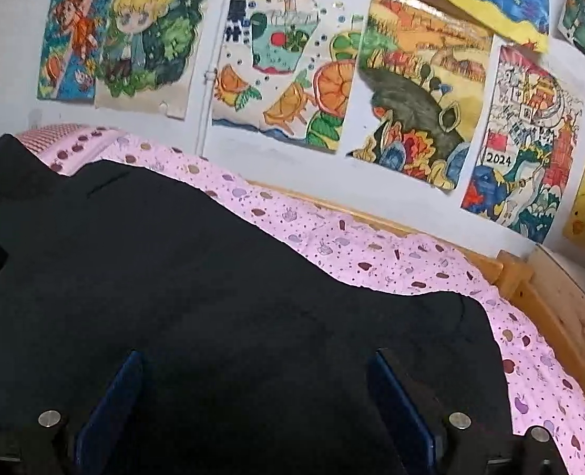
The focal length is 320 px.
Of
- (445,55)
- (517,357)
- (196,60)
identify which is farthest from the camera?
(196,60)

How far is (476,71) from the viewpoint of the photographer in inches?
19.62

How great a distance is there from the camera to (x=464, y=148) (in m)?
0.564

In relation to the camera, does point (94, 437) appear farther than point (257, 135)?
No

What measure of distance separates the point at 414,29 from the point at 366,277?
1.578 ft

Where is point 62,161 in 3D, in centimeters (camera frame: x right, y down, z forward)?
(-30.5, -11.1, 35.0)

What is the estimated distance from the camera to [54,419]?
0.056m

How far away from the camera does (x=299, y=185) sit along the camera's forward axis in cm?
64.4

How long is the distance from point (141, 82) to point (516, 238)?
0.892m

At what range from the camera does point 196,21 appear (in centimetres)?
53.6

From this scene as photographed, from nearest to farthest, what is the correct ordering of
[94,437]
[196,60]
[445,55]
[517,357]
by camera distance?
[94,437], [517,357], [445,55], [196,60]

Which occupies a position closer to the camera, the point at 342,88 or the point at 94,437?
the point at 94,437

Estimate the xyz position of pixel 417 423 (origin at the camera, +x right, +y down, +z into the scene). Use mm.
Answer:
(34, 47, 70)

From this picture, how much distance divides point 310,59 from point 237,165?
0.262 metres

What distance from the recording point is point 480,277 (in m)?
0.438

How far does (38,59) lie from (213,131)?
1.956 feet

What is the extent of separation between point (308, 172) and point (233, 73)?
24.7 centimetres

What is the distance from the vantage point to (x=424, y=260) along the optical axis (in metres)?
0.444

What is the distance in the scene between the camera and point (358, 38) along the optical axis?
0.518m

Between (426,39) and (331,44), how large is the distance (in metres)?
0.184

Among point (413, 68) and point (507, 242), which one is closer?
point (413, 68)

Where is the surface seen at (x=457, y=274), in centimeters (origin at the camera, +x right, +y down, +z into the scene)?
(23.2, 4.6, 41.2)

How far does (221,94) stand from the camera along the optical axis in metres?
0.592
